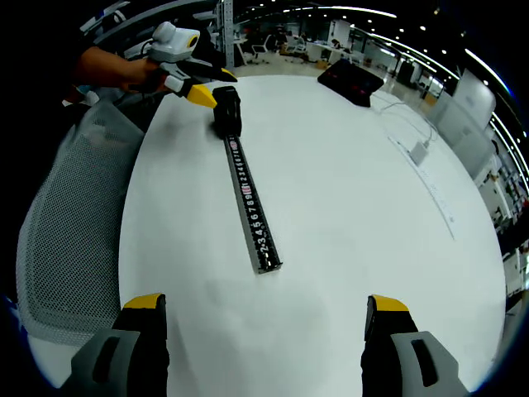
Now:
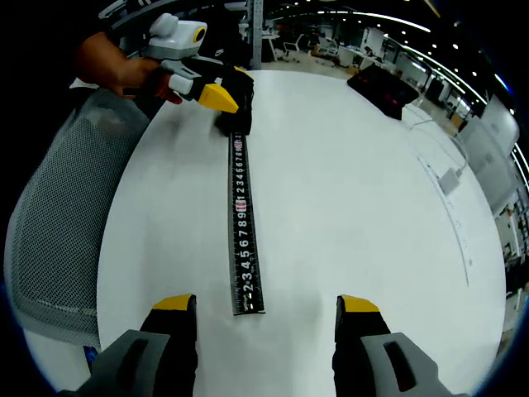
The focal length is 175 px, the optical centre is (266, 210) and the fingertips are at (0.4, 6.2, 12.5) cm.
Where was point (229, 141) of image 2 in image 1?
[225, 139]
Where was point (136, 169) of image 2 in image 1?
[142, 172]
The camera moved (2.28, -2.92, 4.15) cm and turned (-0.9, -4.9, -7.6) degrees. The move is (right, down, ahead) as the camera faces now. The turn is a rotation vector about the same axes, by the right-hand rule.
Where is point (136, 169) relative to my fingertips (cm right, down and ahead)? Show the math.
In image 1: (142, 172)
Lens distortion: too large to triangulate
Depth ≈ 22.1 cm
Right of the camera ≈ -21.0 cm
Down from the camera ≈ -6.5 cm
Offset = (right, down, depth) - fingertips = (-21.0, -6.5, 22.1) - (0.4, 6.2, 12.5) = (-21.4, -12.7, 9.6) cm
Between the fingers? no
